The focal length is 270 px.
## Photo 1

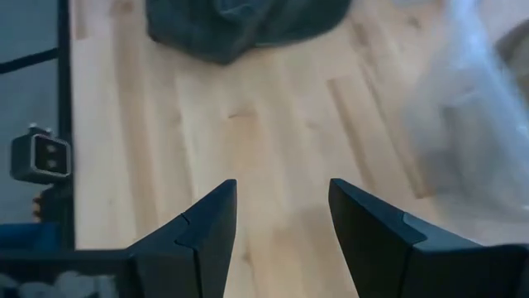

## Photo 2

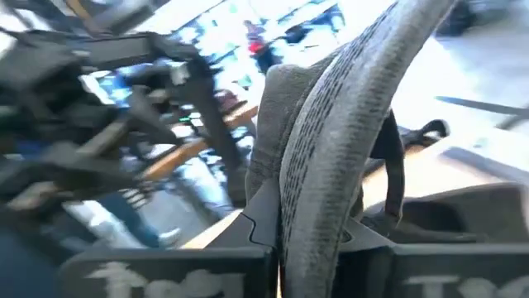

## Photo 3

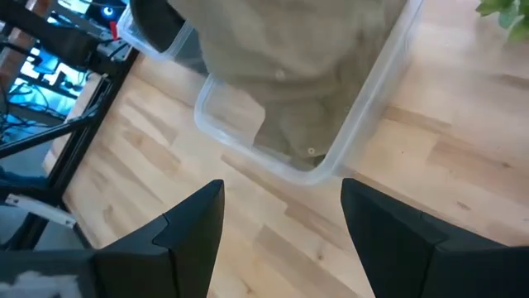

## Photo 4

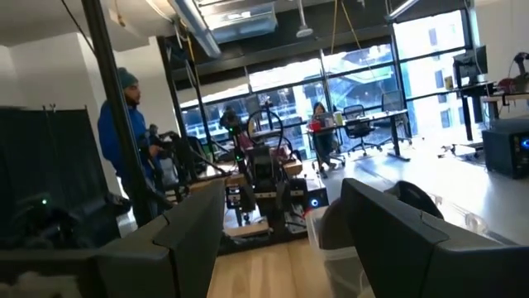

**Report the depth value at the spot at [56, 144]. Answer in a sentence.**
The distance between the camera and the spot at [56, 144] comes out to 299.5 cm.

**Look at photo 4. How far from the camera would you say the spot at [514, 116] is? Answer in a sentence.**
The spot at [514, 116] is at a depth of 349.2 cm.

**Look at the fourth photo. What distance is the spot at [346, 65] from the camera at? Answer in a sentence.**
From where the picture was taken, the spot at [346, 65] is about 476.4 cm away.

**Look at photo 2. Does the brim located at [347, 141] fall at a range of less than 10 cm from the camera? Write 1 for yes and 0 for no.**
1

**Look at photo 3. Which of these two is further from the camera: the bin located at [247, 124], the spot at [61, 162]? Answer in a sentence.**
Of the bin located at [247, 124] and the spot at [61, 162], the one farther from the camera is the spot at [61, 162].

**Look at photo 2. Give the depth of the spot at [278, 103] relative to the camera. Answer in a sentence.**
By my estimate, the spot at [278, 103] is 13.4 cm from the camera.

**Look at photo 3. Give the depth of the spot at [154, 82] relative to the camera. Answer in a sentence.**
The depth at the spot at [154, 82] is 62.8 cm.

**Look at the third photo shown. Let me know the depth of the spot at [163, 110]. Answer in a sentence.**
The camera is separated from the spot at [163, 110] by 58.5 cm.

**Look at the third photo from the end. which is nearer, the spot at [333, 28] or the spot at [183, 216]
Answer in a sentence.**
Comparing the spot at [333, 28] and the spot at [183, 216], the smaller distance from the camera belongs to the spot at [183, 216].

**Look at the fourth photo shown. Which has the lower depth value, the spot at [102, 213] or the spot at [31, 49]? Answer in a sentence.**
Of the spot at [102, 213] and the spot at [31, 49], the shallower in depth is the spot at [102, 213].

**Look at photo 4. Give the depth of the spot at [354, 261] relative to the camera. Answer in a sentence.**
Seen from the camera, the spot at [354, 261] lies at a depth of 39.2 cm.

